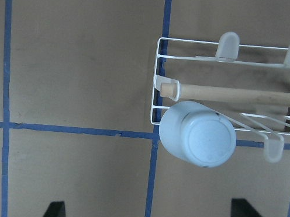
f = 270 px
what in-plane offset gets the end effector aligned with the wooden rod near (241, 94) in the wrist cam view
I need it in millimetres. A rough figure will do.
94 millimetres right, 61 millimetres up
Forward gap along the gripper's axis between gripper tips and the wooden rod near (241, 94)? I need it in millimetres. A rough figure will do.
around 98 millimetres
